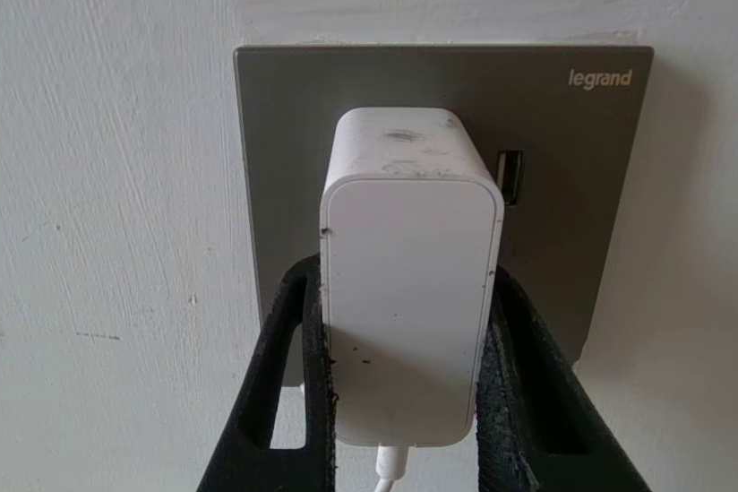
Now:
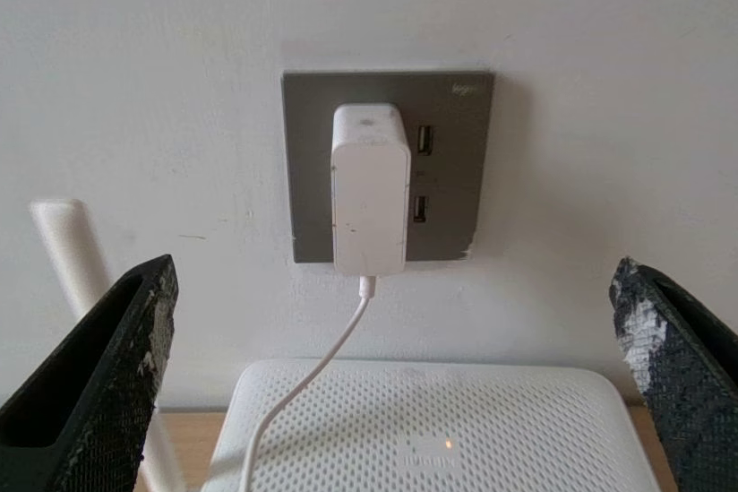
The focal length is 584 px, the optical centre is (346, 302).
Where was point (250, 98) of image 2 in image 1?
[183, 96]
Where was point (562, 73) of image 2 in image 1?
out of view
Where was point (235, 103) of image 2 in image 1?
[158, 106]
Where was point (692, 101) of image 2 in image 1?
out of view
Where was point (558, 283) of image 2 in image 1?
[714, 419]
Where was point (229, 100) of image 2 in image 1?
[147, 101]
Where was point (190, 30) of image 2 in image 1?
out of view
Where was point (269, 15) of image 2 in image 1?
out of view
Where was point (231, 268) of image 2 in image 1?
[166, 385]
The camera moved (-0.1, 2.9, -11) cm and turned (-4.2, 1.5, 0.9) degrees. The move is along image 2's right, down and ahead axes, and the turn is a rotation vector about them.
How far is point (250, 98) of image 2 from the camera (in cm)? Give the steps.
Same point in image 1: (183, 96)
Lens distortion: small
Without the rotation = (183, 96) rotated by (4.2, -1.5, -0.9) degrees = (158, 47)
Disparity in x = 158 - 250 = -92 px
Pixels from centre = 158 - 346 = -188 px
Depth = (focal length * move right - pixels from centre * move ahead) / disparity = (584 * (-0.1) - (-188) * (-11)) / (-92) = (-58.4 - 2068) / (-92) = -2126.4 / (-92) = 23.1 cm
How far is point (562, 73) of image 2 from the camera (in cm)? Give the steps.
Same point in image 1: out of view, so can't triangulate
Depth by eye: about 22.5 cm
